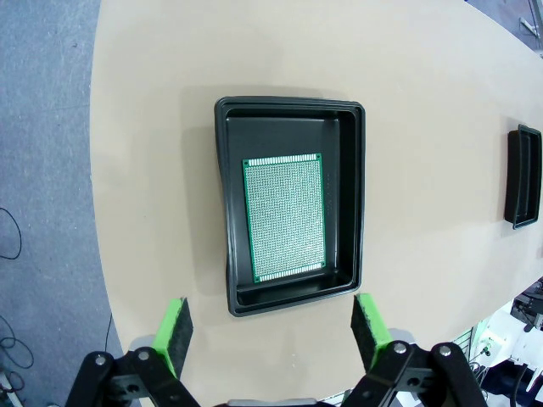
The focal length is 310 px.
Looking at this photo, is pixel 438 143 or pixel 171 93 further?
pixel 438 143

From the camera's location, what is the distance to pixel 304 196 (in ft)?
0.976

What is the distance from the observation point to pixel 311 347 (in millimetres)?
337

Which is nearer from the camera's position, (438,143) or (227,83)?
(227,83)

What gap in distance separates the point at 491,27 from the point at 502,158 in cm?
24.8

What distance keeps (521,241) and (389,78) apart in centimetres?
50.2

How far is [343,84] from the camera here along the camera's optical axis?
29.6cm

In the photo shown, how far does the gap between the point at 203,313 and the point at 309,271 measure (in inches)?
4.59

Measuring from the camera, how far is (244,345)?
12.03 inches

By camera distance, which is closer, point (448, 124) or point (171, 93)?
point (171, 93)

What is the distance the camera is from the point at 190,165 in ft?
0.844

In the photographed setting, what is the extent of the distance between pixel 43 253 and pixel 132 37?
1095 mm

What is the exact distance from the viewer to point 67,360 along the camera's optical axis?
3.354ft

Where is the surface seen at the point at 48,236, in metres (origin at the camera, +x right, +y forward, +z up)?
(-0.844, 0.940, -0.108)

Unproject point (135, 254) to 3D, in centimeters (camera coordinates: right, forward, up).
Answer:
(-12.2, 25.2, -4.2)

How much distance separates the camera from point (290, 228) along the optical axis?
0.299 m

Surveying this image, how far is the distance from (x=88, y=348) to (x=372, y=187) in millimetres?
1312

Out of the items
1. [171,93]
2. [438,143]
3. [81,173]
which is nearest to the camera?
[171,93]

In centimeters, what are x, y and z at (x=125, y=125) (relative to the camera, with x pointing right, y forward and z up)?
(-12.3, 23.2, 6.9)

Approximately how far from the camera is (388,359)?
3.61 inches

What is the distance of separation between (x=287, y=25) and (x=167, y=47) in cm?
11.8

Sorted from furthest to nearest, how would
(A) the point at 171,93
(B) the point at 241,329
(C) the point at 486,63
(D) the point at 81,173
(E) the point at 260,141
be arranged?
(D) the point at 81,173, (C) the point at 486,63, (B) the point at 241,329, (E) the point at 260,141, (A) the point at 171,93

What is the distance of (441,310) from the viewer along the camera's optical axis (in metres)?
0.422
